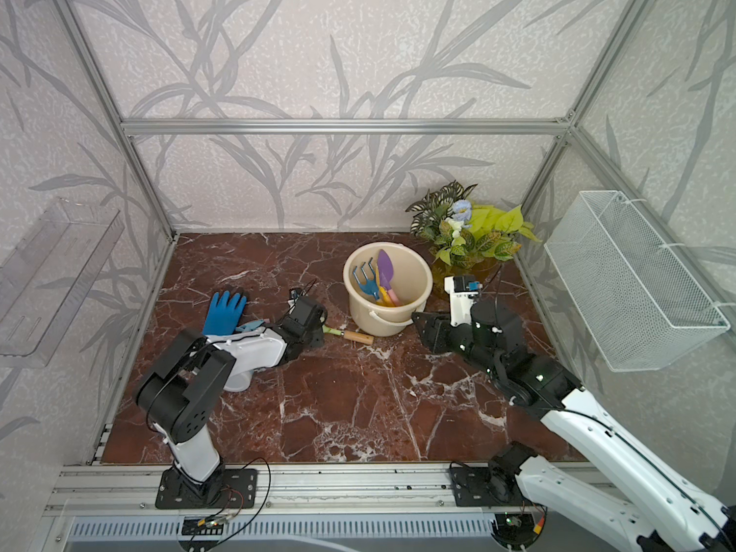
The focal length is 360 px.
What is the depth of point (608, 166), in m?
0.842
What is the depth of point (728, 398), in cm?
61.5
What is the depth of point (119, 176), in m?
0.995
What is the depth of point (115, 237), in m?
0.784
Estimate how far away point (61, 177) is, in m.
0.782
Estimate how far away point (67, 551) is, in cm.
69.6
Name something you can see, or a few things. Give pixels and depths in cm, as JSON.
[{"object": "white wire mesh basket", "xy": [648, 314], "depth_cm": 61.5}, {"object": "potted green plant", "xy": [466, 235], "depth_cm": 92.2}]
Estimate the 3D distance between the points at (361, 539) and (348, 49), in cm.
104.7
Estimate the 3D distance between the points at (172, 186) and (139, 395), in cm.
80.1
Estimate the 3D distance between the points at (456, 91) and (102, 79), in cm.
86.8
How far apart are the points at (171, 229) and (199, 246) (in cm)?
13.8
